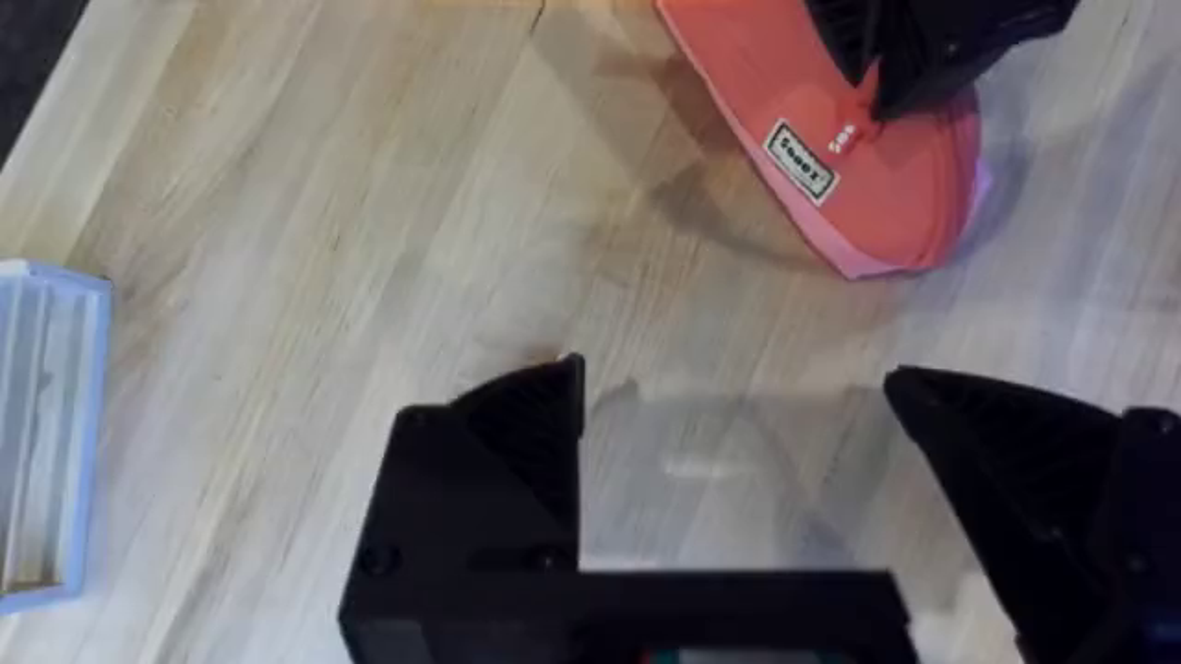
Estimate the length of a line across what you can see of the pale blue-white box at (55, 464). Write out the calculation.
Actual size: about 18.2 cm
Edges: (55, 266), (55, 600)
Size in the image = 600 - 266 = 334 px
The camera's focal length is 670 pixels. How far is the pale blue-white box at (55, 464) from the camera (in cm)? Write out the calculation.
Depth = focal length * actual size / size in the image = 670 * 18.2 / 334 = 36.5 cm
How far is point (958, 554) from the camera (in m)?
0.283
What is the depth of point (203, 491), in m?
0.368
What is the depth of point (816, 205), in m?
0.281
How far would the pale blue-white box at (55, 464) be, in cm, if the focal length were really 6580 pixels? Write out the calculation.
Depth = focal length * actual size / size in the image = 6580 * 18.2 / 334 = 358.6 cm
